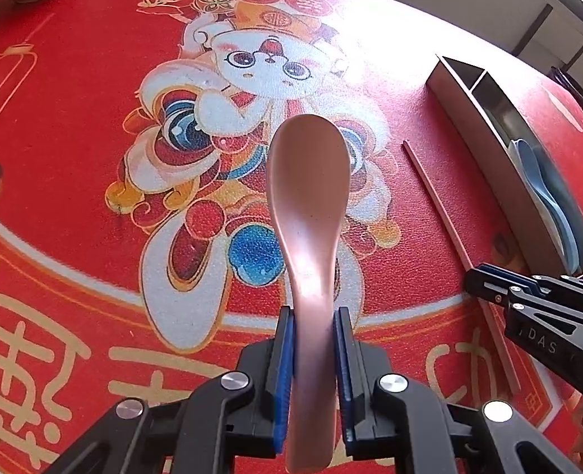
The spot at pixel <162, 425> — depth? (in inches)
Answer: The spot at pixel <162, 425> sits about 2.7in away.
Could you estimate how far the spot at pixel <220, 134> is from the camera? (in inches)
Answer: The spot at pixel <220, 134> sits about 9.2in away.
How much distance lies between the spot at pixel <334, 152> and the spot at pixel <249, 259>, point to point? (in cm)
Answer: About 8.3cm apart.
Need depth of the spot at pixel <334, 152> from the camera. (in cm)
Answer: The depth is 14.4cm.
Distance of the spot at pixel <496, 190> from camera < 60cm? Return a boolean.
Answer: true
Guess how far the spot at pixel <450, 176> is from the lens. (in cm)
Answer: 27.7cm.
